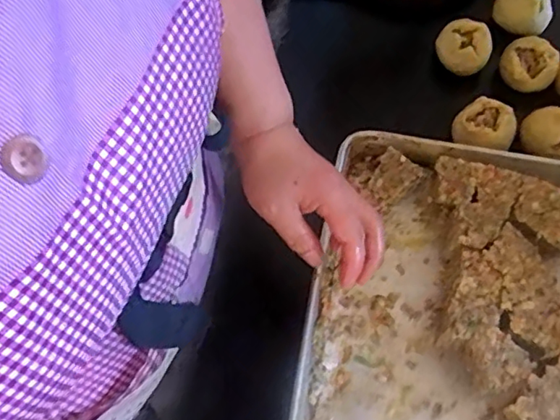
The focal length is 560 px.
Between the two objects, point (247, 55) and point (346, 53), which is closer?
point (247, 55)

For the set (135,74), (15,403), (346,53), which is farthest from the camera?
(346,53)

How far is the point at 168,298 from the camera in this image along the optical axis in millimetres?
395

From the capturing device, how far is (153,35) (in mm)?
250

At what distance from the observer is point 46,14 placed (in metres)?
0.20

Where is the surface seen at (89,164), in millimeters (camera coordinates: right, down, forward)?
(-75, -18, 227)

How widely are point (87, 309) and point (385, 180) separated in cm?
41.7

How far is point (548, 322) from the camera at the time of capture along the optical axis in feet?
1.80

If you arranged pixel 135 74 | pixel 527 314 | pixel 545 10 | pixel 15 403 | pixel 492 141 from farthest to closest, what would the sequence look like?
pixel 545 10 → pixel 492 141 → pixel 527 314 → pixel 15 403 → pixel 135 74

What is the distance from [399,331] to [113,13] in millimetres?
463

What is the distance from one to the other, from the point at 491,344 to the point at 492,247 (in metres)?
0.10

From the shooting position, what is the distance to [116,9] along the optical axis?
0.23 metres

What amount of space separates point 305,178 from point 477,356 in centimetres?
27.2

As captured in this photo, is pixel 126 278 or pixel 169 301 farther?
pixel 169 301

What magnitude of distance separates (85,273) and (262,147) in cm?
18.2

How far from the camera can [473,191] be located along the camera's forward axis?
0.62m

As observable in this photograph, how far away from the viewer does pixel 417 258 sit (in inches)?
25.07

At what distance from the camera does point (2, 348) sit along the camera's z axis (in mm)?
263

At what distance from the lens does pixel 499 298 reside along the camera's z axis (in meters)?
0.56

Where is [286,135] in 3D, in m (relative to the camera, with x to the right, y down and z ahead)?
(0.006, -0.059, 0.438)

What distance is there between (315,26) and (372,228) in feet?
1.82

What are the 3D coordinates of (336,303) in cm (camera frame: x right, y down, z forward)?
(6.1, 10.0, 60.3)

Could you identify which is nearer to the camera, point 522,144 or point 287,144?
point 287,144
